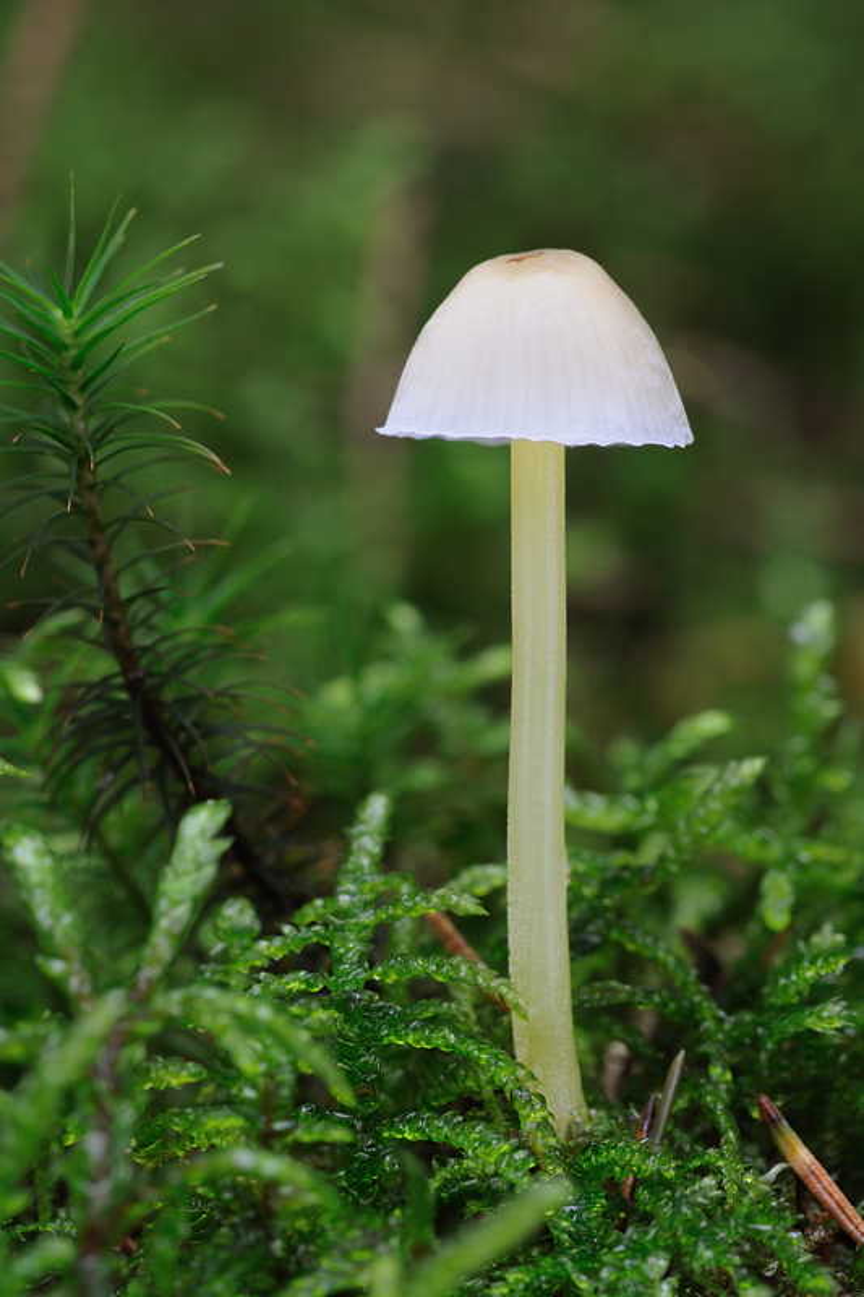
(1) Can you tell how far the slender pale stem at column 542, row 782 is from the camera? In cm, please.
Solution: ~9.4 centimetres
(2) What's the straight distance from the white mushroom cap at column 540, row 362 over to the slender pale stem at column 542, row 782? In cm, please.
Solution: ~2.7 centimetres
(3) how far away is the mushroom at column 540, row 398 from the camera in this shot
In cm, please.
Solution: ~8.4 centimetres
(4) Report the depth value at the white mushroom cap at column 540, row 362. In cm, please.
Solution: ~8.5 centimetres
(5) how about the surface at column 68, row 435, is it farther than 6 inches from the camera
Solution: no
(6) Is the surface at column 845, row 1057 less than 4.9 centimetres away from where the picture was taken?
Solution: no
